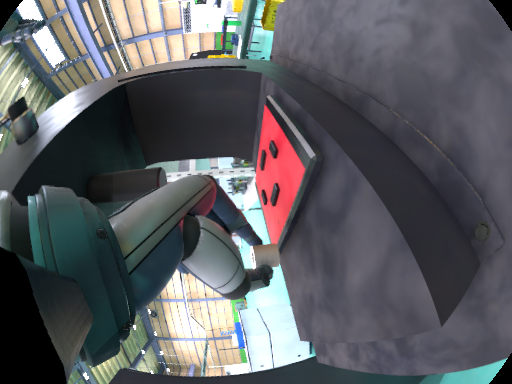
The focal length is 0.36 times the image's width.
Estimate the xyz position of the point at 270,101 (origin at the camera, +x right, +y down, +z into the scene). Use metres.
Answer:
(0.018, -0.111, 0.204)

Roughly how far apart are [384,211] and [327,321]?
113mm

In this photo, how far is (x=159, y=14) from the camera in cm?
315.5

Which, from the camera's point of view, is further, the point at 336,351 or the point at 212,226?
the point at 336,351

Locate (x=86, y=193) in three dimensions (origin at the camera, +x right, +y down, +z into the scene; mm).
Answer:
(-222, 2, 165)

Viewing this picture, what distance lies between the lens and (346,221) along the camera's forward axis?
107mm

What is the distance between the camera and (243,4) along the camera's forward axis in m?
1.224

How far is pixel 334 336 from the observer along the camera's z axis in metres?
0.108

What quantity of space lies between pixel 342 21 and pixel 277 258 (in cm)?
31.7

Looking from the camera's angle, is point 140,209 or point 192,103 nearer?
point 140,209

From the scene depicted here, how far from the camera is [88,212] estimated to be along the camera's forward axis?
0.039m

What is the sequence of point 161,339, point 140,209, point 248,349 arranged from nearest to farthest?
point 140,209, point 248,349, point 161,339

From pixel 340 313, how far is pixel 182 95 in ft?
1.257

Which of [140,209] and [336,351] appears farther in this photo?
[336,351]

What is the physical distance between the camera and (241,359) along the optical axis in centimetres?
1054.1

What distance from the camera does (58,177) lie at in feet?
0.367

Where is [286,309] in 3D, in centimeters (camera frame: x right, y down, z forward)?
(47.8, 184.2, 241.8)

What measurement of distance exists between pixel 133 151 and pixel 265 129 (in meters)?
0.279

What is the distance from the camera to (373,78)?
0.145 m

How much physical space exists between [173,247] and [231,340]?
1618.7 centimetres

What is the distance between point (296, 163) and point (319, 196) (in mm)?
34

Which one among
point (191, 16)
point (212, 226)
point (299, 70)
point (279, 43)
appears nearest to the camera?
point (212, 226)

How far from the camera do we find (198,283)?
464.11 inches
